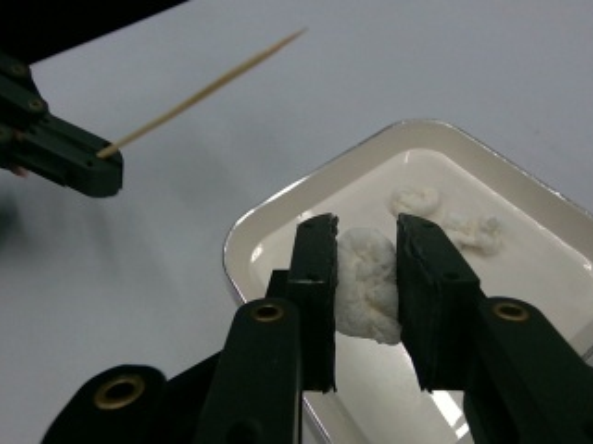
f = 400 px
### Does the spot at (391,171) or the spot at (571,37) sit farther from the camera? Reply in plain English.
The spot at (571,37), I'd say.

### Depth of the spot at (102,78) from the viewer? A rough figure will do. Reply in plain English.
It's roughly 39 cm from the lens.

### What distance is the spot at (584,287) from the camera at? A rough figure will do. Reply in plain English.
Close to 17 cm.

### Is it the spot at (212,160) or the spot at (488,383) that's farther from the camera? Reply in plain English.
The farther one is the spot at (212,160).

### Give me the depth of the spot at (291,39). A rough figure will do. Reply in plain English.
Depth: 36 cm.

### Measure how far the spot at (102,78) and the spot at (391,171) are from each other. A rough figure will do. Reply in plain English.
roughly 30 cm

